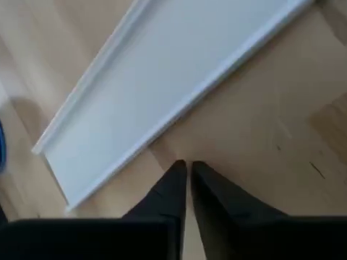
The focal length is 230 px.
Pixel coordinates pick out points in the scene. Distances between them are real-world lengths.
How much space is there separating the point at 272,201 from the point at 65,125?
0.116 m

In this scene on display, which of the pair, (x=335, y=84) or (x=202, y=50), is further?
(x=202, y=50)

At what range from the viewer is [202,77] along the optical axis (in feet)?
0.285

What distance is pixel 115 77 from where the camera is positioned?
11.0 cm

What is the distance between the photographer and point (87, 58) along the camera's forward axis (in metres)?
0.119

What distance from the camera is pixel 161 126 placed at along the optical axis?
9.8 cm

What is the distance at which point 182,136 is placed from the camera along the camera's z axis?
0.092 metres

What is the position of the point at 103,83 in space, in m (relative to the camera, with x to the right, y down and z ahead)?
(-0.035, -0.023, 0.115)

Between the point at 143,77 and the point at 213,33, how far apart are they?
3.5cm

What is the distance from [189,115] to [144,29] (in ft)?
0.137

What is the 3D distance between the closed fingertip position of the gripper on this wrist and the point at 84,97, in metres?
0.069

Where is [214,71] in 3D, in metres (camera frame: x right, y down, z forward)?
(0.015, -0.021, 0.084)

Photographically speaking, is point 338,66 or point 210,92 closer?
point 338,66

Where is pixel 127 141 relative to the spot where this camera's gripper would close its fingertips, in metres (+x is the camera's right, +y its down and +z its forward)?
(-0.031, -0.015, 0.002)

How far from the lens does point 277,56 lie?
7.0cm

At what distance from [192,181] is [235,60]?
0.047 metres

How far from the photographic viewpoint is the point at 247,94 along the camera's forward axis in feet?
0.248

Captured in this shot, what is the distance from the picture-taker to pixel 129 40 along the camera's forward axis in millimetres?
103

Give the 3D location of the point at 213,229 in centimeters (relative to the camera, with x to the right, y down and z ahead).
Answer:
(1.3, 3.2, 7.5)

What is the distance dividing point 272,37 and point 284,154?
36 millimetres

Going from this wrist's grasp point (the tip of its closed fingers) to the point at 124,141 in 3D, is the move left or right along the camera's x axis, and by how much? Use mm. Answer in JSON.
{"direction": "left", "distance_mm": 33}

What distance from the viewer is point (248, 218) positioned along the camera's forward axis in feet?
0.184

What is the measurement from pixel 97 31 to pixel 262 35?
0.258 ft

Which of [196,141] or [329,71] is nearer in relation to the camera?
[329,71]
